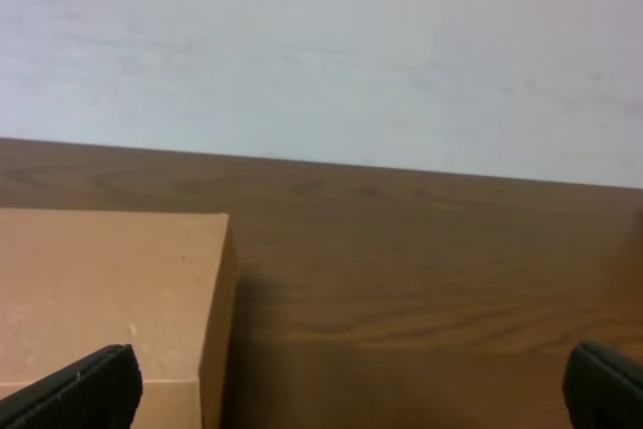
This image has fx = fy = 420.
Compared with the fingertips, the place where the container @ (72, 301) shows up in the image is higher.
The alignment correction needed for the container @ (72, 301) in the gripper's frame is 12cm left and 4cm down.
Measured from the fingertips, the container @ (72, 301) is 16cm away.
